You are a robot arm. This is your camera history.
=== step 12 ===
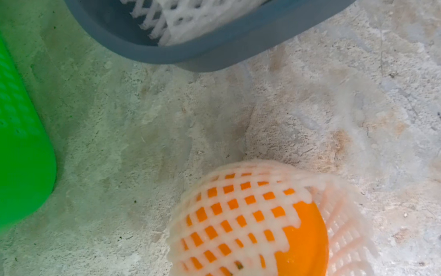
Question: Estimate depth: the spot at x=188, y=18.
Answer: 4.9 inches.

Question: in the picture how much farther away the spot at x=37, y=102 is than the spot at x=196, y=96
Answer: 1.5 inches.

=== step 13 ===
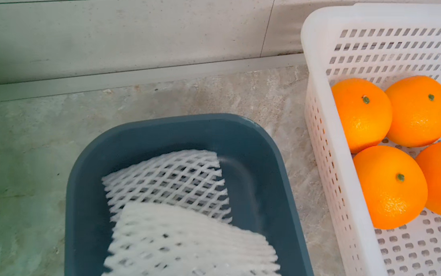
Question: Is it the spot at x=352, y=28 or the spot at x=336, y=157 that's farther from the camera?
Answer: The spot at x=352, y=28.

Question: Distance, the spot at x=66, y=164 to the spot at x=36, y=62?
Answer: 4.4 inches.

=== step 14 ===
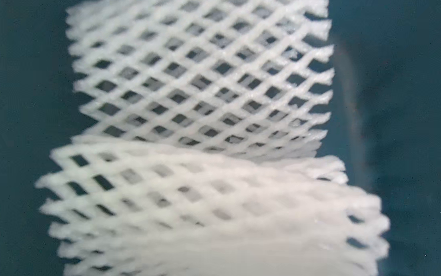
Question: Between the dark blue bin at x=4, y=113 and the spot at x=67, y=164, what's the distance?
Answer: 0.9 inches.

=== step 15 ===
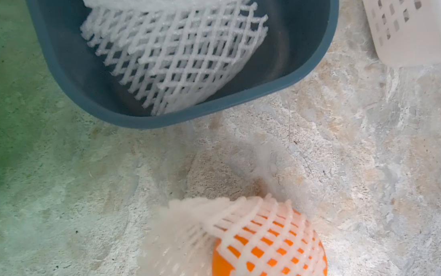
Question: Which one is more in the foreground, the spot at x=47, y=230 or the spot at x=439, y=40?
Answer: The spot at x=439, y=40.

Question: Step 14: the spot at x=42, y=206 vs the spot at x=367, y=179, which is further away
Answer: The spot at x=367, y=179.

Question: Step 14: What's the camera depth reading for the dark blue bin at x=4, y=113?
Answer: 3.5 inches.

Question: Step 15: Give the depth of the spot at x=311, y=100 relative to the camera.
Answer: 8.2 inches.

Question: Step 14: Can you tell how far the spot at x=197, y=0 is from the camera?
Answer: 4.3 inches.

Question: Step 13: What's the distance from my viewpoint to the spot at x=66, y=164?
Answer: 10.8 inches.

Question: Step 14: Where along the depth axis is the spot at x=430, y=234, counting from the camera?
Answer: 3.9 inches.

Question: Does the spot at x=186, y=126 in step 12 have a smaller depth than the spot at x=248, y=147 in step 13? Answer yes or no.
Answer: Yes.

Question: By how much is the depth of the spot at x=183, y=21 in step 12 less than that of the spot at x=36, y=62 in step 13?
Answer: 7.3 inches.

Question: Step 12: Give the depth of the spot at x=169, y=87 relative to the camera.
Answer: 7.0 inches.

